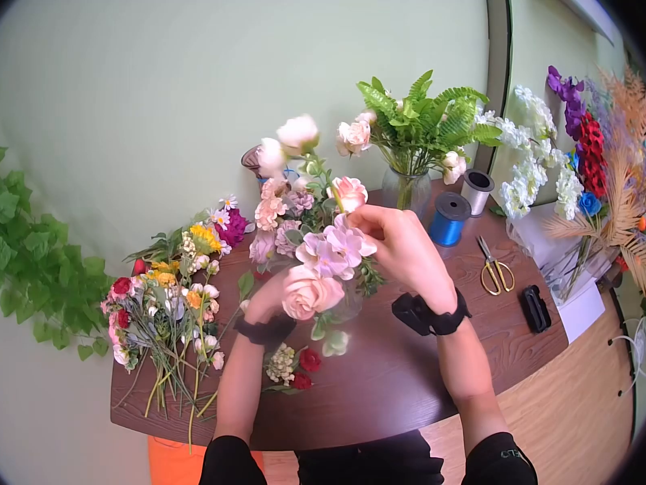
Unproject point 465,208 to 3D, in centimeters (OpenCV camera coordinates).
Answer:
(32.5, -7.7, 49.1)

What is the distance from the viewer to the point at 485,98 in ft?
0.89

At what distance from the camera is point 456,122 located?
33.8 cm

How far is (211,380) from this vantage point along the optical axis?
43.1 cm

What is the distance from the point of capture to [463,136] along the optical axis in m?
0.32

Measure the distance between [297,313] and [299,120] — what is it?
17.6cm

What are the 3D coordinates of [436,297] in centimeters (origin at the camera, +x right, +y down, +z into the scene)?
(12.5, 5.9, 24.7)

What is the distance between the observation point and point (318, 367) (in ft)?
1.36

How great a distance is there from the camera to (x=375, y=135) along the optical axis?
38.1 cm

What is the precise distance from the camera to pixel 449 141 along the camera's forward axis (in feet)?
1.14

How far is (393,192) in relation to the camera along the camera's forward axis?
0.46 meters

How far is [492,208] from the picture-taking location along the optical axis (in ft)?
1.89

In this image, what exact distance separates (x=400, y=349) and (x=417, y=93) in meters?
0.45

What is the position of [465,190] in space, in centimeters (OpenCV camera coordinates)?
(38.1, -13.8, 57.0)
